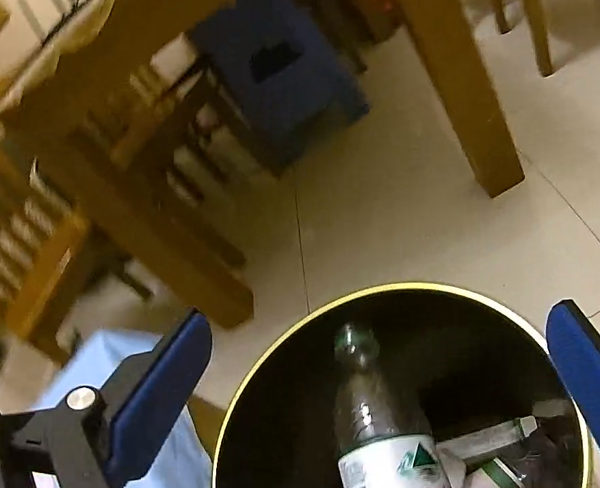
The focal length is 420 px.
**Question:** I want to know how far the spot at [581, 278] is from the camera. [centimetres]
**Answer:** 58.8 cm.

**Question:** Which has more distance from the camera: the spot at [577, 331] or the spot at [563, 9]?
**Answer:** The spot at [563, 9].

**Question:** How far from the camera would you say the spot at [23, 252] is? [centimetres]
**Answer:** 108.1 cm.

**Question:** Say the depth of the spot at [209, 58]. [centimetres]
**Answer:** 117.7 cm.

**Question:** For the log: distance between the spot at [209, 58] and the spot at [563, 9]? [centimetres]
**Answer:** 119.6 cm.

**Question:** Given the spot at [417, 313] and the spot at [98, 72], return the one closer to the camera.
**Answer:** The spot at [417, 313].

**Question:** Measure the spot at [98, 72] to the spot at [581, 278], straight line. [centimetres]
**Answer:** 87.8 cm.

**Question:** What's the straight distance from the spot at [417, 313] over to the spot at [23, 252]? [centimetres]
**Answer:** 123.3 cm.

